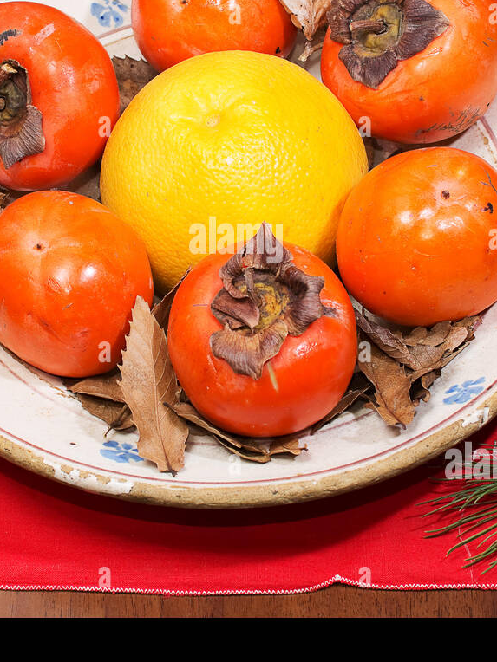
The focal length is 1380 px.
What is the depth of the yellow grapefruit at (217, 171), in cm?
56.5
